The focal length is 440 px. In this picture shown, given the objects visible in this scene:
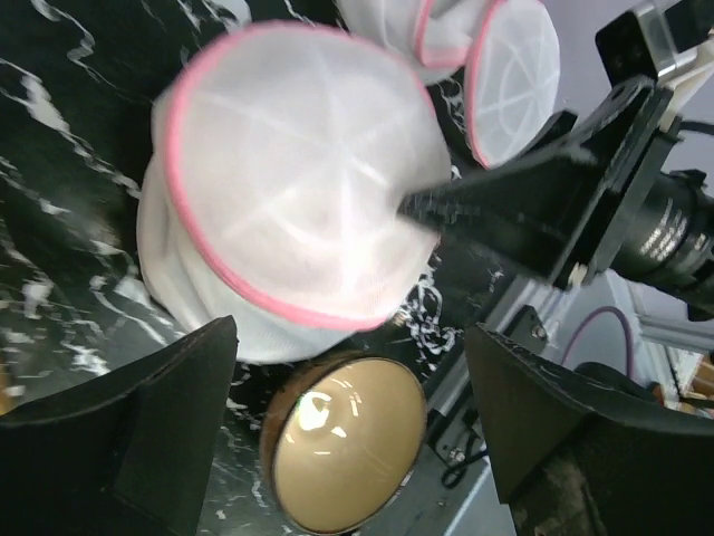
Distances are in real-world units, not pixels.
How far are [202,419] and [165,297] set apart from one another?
144mm

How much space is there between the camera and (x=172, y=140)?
18.3cm

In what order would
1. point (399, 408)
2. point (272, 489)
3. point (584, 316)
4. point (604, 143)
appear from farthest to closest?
point (584, 316) > point (399, 408) > point (272, 489) > point (604, 143)

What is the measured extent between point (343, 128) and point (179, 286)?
119 millimetres

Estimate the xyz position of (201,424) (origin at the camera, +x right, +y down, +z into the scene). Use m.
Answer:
(-0.040, 0.039, 0.110)

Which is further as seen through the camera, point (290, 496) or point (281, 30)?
point (290, 496)

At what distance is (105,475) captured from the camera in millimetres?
71

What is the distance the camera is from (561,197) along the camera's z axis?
0.683 feet

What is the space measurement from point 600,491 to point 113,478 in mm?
82

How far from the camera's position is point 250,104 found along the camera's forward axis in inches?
7.71

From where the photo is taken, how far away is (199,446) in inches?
4.30

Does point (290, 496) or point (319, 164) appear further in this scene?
point (290, 496)

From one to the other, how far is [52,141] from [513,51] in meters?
0.359

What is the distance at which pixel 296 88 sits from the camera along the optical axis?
205 mm

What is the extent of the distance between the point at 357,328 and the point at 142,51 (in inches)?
8.05

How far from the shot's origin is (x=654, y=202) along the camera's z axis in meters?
0.214

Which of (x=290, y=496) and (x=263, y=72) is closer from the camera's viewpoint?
(x=263, y=72)

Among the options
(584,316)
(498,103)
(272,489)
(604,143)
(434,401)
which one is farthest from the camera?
(584,316)

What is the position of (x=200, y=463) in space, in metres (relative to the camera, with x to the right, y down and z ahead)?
(-0.041, 0.049, 0.111)

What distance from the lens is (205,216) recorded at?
18.7 cm

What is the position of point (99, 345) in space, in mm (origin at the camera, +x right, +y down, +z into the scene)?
(-156, 44, 260)

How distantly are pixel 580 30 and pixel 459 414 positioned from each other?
425mm

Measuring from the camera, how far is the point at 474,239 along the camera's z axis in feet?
0.712
